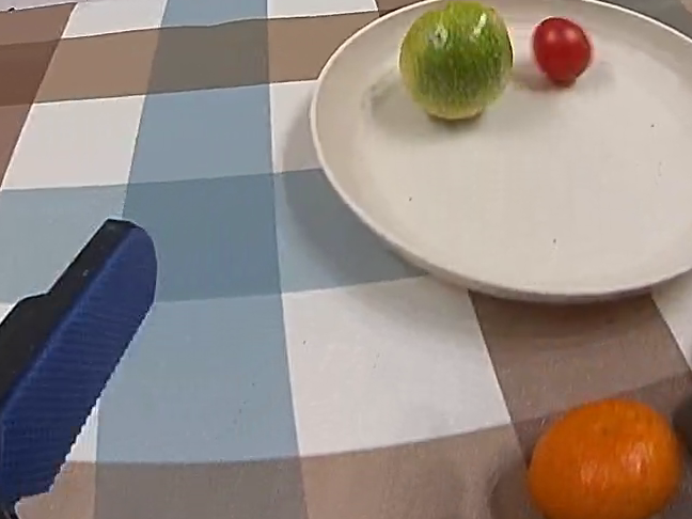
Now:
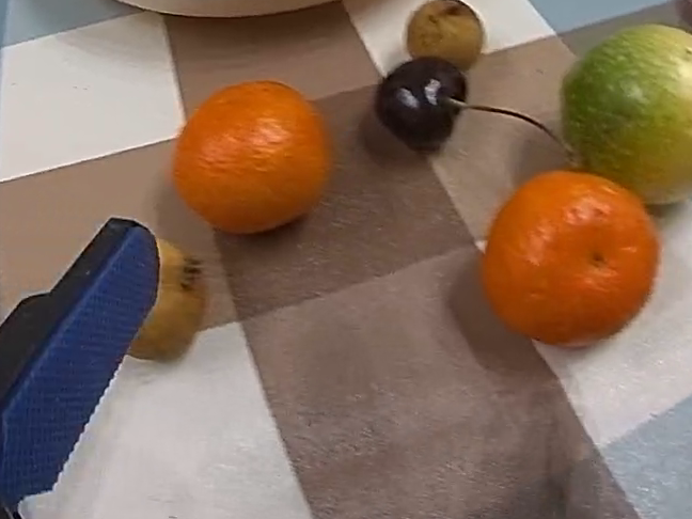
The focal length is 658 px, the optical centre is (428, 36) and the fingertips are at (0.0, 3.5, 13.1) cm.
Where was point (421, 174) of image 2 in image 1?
out of view
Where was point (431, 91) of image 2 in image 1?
out of view
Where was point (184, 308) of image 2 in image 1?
out of view
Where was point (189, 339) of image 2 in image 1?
out of view
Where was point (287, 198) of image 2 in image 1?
[646, 510]
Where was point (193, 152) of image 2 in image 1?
[569, 473]
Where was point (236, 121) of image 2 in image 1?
[614, 449]
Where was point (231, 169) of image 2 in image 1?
[606, 492]
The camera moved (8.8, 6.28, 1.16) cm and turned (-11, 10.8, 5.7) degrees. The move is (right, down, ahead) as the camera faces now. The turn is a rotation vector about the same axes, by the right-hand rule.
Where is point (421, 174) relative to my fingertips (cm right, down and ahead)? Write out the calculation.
Match in image 1: out of view, so can't triangulate
Estimated depth ≈ 22.3 cm
Right of the camera = (x − centre x) × depth ÷ focal length = (421 − 428) × 22.3 ÷ 658 = -0.2 cm
Down from the camera = (y − centre y) × depth ÷ focal length = (174 − 36) × 22.3 ÷ 658 = 4.7 cm
From the fingertips = (right, down, depth) − fingertips = (-0.2, 4.7, 22.3) − (0.0, 3.5, 13.1) = (-0.2, 1.2, 9.2) cm
If I closed now, would that point be between the fingertips? no
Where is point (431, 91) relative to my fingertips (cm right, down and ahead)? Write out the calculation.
Match in image 1: out of view, so can't triangulate
Estimated depth ≈ 21.9 cm
Right of the camera = (x − centre x) × depth ÷ focal length = (431 − 428) × 21.9 ÷ 658 = 0.1 cm
Down from the camera = (y − centre y) × depth ÷ focal length = (91 − 36) × 21.9 ÷ 658 = 1.8 cm
From the fingertips = (right, down, depth) − fingertips = (0.1, 1.8, 21.9) − (0.0, 3.5, 13.1) = (0.1, -1.7, 8.8) cm
If I closed now, would that point be between the fingertips? no
